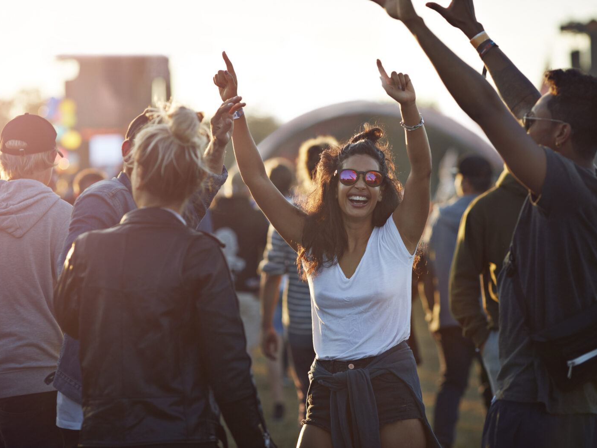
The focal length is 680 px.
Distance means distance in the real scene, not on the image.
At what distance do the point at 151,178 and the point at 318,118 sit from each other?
24.9 m

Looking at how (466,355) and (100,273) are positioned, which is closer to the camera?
(100,273)

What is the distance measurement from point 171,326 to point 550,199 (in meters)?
1.51

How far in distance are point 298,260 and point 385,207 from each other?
0.51 metres

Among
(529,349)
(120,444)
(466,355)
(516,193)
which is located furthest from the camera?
(466,355)

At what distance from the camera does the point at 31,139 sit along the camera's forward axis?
3.58 m

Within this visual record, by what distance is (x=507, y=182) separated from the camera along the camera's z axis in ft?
14.1

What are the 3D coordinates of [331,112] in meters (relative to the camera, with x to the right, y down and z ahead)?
(1.32, -4.38, 27.05)

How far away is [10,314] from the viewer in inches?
136

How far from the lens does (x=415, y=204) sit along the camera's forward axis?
3.15 metres

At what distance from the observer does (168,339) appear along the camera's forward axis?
239 centimetres

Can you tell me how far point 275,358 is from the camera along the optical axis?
5.84 meters

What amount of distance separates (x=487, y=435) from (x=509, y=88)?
5.35 ft

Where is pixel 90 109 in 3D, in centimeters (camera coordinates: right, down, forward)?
(-989, -546, 3244)

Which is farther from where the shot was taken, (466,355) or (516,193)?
(466,355)

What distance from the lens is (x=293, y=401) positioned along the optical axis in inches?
322

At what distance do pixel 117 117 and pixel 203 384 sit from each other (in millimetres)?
31572

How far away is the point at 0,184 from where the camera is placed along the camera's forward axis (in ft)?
11.8

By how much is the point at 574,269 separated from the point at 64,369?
2.24 m

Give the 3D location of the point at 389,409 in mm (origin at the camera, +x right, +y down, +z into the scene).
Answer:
(403, 823, 3042)

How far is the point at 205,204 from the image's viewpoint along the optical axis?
3298mm

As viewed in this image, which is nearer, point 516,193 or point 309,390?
point 309,390

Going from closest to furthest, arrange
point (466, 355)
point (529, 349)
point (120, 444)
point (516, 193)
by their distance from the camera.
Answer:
point (120, 444) < point (529, 349) < point (516, 193) < point (466, 355)
